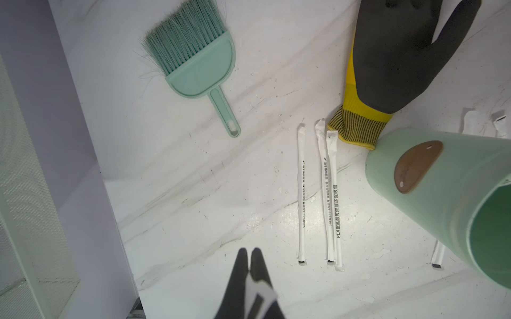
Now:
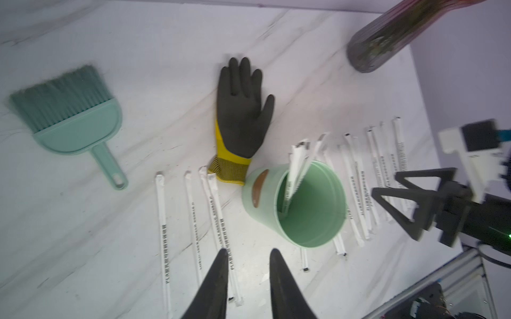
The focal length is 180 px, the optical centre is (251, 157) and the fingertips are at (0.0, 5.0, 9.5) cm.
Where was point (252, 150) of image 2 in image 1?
[403, 101]
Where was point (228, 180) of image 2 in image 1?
[352, 142]
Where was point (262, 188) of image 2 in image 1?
[429, 170]
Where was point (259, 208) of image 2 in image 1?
[408, 194]
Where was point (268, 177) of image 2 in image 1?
[441, 156]
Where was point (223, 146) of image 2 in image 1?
[355, 94]
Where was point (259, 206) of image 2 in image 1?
[410, 193]
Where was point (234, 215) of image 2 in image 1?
[350, 182]
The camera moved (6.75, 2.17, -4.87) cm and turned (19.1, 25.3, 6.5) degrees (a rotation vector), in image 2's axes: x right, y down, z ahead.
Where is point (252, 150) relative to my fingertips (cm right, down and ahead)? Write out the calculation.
Same point in image 1: (403, 101)
Lens distortion: small
With the camera's turn undone = (403, 101) rotated by (-19.1, -25.3, -6.5) degrees = (293, 159)
Shift in x = 293 − 252 = 41 px
Pixels from centre = 293 − 251 = 42 px
Depth = (focal length × move right − pixels from centre × move ahead) ÷ shift = (180 × 6.75 − 42 × (-4.87)) ÷ 41 = (1215 − (-204.54)) ÷ 41 = 1419.54 ÷ 41 = 34.6 cm
Right of the camera ≈ 0.3 cm
Down from the camera ≈ -1.2 cm
From the fingertips = (right, down, depth) − fingertips = (0.3, -1.2, 34.6) − (0.0, 5.0, 9.5) = (0.3, -6.2, 25.1) cm
Between the fingers? no
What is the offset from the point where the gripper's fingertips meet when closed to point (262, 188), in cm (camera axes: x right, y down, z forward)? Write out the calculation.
Same point in image 1: (429, 170)
Lens distortion: small
With the camera's turn undone = (429, 170) rotated by (-19.1, -25.3, -6.5) degrees = (323, 210)
Shift in x = 323 − 262 = 61 px
Pixels from centre = 323 − 251 = 72 px
Depth = (focal length × move right − pixels from centre × move ahead) ÷ shift = (180 × 6.75 − 72 × (-4.87)) ÷ 61 = (1215 − (-350.64)) ÷ 61 = 1565.64 ÷ 61 = 25.7 cm
Right of the camera ≈ 1.6 cm
Down from the camera ≈ 4.1 cm
From the fingertips = (right, down, depth) − fingertips = (1.6, 4.1, 25.7) − (0.0, 5.0, 9.5) = (1.6, -0.9, 16.2) cm
Between the fingers? no
